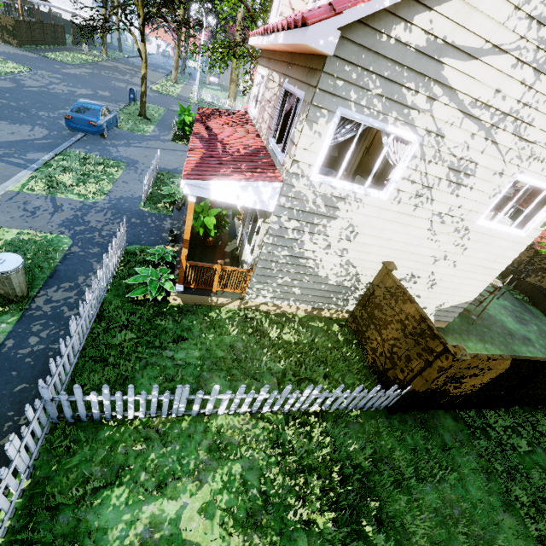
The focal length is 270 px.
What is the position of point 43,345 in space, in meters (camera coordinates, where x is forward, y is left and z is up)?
(5.61, 4.71, -1.50)

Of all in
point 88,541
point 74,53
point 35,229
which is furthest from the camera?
point 74,53

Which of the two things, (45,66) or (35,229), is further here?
(45,66)

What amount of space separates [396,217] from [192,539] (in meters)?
7.36

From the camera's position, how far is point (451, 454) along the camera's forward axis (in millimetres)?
6395

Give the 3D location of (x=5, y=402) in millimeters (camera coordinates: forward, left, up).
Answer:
(4695, 4600, -2223)

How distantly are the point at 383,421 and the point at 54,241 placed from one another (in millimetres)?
10218

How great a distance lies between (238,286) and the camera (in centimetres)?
764

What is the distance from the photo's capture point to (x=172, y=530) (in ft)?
13.3

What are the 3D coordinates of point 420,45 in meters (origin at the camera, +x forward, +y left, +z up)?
(4.61, -2.49, 3.84)

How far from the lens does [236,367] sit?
21.0 ft

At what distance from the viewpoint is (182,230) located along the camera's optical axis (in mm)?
9523

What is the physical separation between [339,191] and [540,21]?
4.23 m

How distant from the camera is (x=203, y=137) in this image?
7.74 metres

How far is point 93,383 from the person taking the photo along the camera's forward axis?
5.27 metres

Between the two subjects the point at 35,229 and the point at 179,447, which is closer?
the point at 179,447

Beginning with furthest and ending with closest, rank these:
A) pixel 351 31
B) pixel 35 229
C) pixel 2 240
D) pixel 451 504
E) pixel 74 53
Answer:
pixel 74 53 > pixel 35 229 > pixel 2 240 > pixel 451 504 > pixel 351 31

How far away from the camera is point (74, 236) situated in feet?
27.5

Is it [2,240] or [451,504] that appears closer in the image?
[451,504]

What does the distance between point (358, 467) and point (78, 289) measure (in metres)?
7.68

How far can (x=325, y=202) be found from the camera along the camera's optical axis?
20.4 ft

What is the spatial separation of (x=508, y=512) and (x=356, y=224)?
6.94 metres

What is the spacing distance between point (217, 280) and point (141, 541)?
502 centimetres
